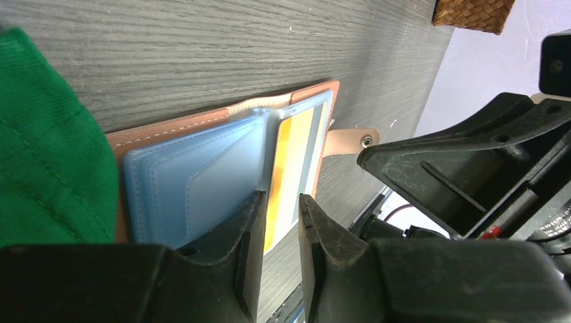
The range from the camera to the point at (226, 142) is 115mm.
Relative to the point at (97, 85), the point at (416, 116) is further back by 518mm.
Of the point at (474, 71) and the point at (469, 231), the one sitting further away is the point at (474, 71).
